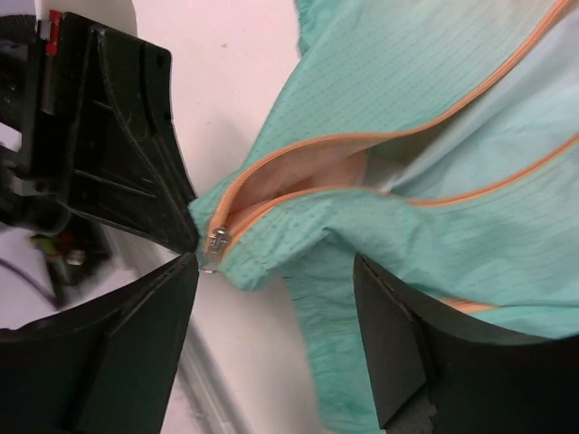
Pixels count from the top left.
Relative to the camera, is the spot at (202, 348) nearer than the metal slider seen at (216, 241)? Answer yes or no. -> no
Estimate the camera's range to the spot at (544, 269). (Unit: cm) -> I'd say 22.5cm.
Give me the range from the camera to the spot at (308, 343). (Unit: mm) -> It's about 271mm away.
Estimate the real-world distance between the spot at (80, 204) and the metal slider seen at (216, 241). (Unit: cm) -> Close to 8.4cm.
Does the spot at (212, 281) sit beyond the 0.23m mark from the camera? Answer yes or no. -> yes
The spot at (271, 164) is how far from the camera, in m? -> The spot at (271, 164) sits about 0.205m away.
